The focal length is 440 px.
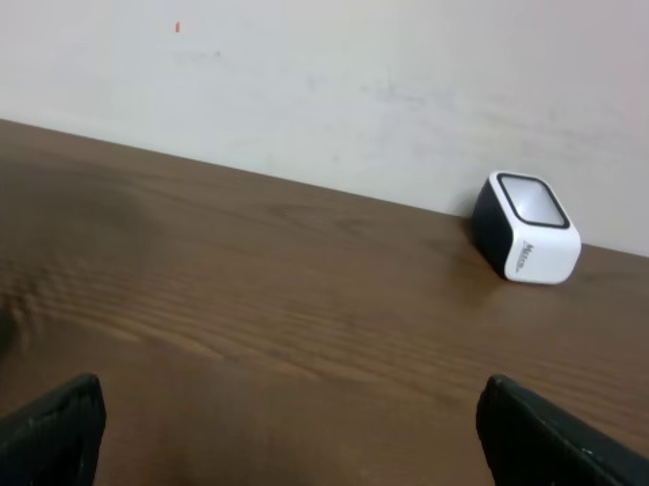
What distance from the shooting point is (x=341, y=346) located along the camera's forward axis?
1.176 ft

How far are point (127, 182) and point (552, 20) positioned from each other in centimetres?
52.7

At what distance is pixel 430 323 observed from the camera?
41.2 cm

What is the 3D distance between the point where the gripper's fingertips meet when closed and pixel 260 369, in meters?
0.232

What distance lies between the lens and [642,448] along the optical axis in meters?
0.344

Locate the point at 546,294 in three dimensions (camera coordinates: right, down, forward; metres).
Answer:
(0.246, 0.058, 0.508)

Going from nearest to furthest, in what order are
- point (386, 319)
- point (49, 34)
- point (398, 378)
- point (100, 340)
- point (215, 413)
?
1. point (215, 413)
2. point (100, 340)
3. point (398, 378)
4. point (386, 319)
5. point (49, 34)

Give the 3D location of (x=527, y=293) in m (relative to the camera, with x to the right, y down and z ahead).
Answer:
(0.223, 0.056, 0.501)

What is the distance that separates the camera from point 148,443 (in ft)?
0.813

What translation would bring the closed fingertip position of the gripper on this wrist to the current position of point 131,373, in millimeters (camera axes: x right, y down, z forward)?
(-121, 54, 190)

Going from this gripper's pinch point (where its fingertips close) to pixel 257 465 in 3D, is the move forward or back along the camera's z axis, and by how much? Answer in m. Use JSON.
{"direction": "forward", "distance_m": 0.160}

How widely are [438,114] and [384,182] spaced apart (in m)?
0.114

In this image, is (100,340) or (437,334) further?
(437,334)

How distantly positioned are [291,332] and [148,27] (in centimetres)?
42.2

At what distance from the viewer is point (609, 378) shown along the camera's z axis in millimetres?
406

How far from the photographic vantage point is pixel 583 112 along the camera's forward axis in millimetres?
575

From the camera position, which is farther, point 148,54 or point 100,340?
point 148,54

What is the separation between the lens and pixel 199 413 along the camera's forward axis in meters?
0.273

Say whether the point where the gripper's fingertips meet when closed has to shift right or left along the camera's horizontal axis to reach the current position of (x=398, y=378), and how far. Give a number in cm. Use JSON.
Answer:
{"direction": "right", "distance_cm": 6.5}

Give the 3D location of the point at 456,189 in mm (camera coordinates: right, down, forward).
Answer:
(182, -74, 630)

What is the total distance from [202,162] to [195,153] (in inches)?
0.68

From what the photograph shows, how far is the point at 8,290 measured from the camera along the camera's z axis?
31.9 centimetres

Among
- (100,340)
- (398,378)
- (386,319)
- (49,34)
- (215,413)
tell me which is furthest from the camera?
(49,34)

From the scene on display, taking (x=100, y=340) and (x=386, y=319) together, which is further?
(x=386, y=319)

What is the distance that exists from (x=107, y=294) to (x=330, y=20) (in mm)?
396

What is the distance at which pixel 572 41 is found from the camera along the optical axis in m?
0.532

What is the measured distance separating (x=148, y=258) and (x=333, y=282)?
17.7 cm
